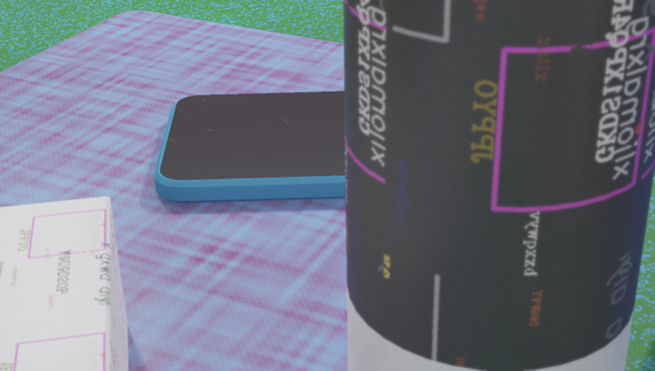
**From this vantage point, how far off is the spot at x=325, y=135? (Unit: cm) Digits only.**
35.6

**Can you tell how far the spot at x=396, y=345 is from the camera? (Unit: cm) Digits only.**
20.0

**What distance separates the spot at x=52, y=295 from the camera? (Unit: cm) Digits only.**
21.8

